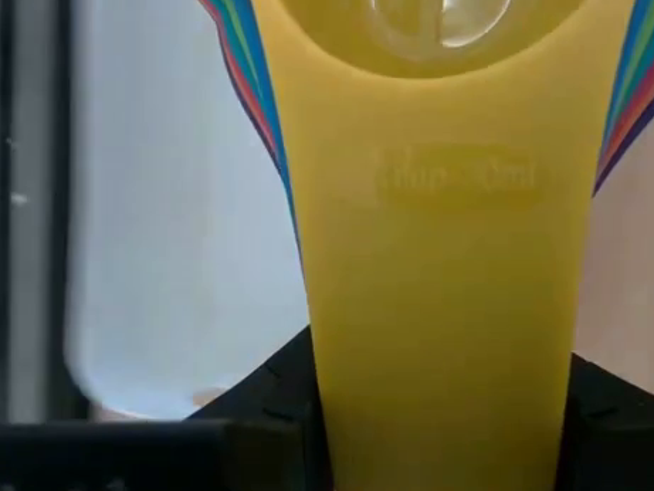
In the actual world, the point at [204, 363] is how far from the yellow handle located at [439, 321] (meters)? around 0.163 m
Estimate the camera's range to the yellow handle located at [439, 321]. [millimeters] around 59 mm
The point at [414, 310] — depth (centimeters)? around 6.0 cm
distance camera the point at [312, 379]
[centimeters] around 6.9 cm
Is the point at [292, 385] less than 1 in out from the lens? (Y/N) N
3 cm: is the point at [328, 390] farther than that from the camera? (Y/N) Y
